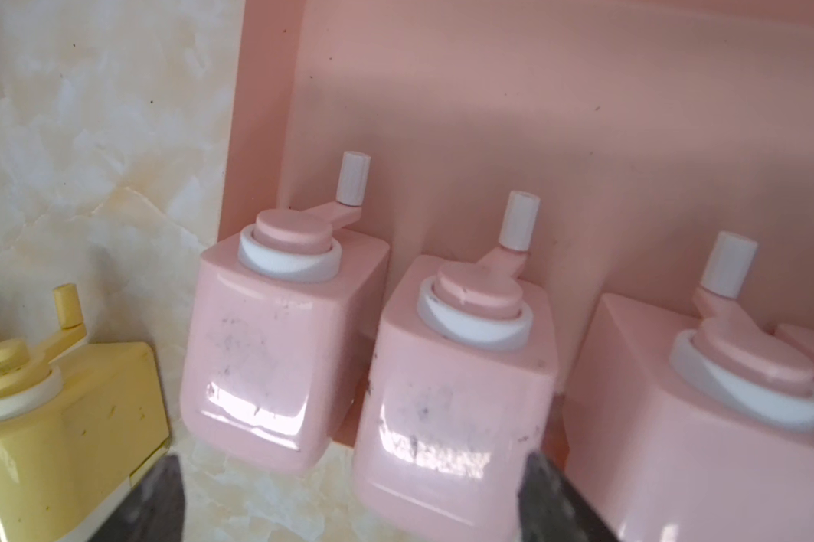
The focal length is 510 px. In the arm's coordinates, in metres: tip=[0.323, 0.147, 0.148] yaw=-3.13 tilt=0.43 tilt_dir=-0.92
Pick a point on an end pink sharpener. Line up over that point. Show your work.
End pink sharpener: at (288, 292)
Where the gripper would land: (406, 360)
Error right in the picture ≈ -0.037 m
Error up in the picture ≈ 0.016 m
Picture right, in the arm's axes = (cos(yaw), sin(yaw)) = (cos(-3.13), sin(-3.13)) = (-1.000, -0.012)
Picture up, in the arm's axes = (-sin(yaw), cos(yaw)) = (0.012, -1.000)
Move = error right × picture right + error up × picture up = -0.037 × (-1.000, -0.012) + 0.016 × (0.012, -1.000) = (0.037, -0.016) m
New position = tip + move = (0.323, 0.147) + (0.037, -0.016) = (0.360, 0.131) m
Length of the move = √(0.037² + (-0.016)²) = 0.040 m
Lined up already (within 0.02 m)? 0.040 ≥ 0.02, so no
